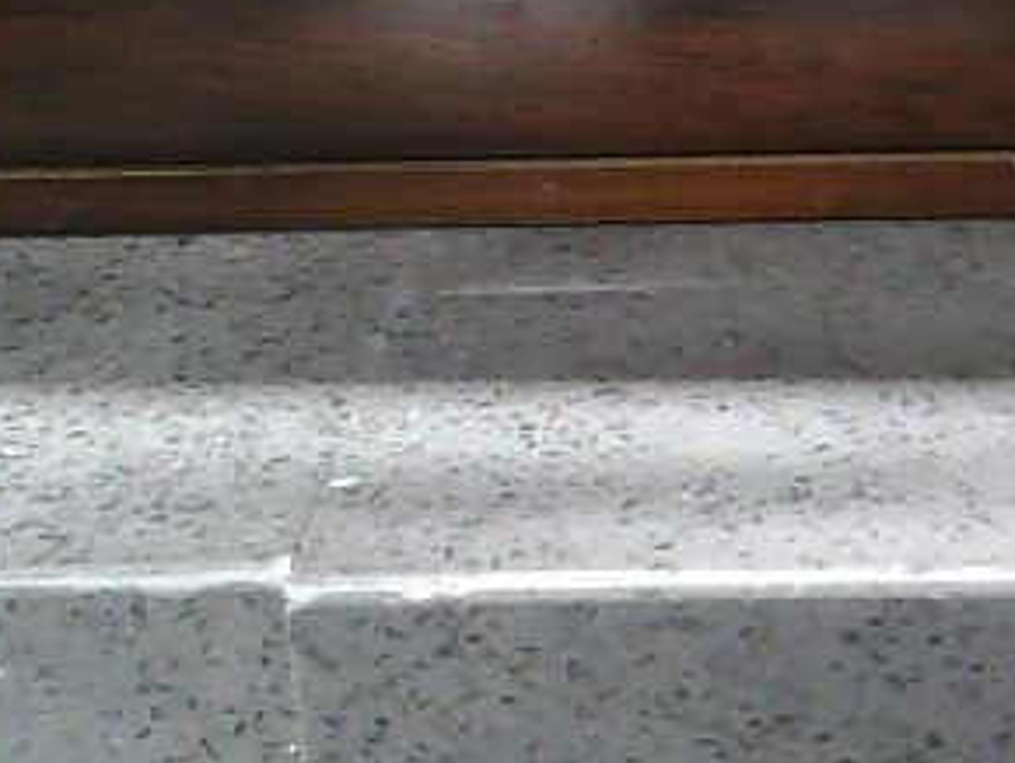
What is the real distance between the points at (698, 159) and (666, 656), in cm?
12.9
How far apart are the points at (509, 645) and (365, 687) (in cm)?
2.2
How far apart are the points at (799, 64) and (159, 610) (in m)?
0.160
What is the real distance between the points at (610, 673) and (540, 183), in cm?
12.8
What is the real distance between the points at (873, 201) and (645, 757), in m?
0.135
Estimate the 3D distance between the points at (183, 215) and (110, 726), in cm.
12.3
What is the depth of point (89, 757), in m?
0.251
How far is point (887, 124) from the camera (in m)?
0.341
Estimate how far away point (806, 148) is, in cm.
34.4
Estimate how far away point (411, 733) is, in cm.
24.5
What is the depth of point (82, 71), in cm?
33.4
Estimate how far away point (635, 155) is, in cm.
34.4
